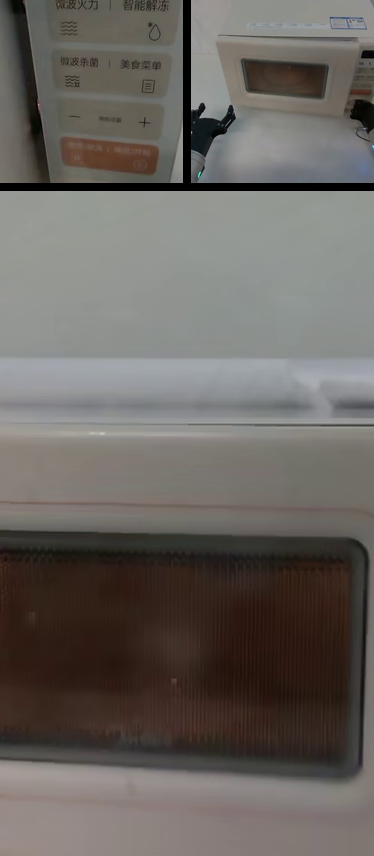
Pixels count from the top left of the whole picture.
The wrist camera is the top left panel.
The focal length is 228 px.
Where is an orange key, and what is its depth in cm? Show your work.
Pixel: (109, 156)
Endpoints: (61, 151), (158, 160)
Size in the image = sqrt((158 - 61)**2 + (160 - 151)**2) = 97 px
Physical size ~ 5.8 cm
Depth = focal length * physical size / size in the image = 228 * 5.8 / 97 = 13.6 cm
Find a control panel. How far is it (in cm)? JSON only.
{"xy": [108, 81], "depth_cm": 11.3}
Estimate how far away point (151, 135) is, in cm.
12.4
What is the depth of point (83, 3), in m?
0.10
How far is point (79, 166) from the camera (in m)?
0.14
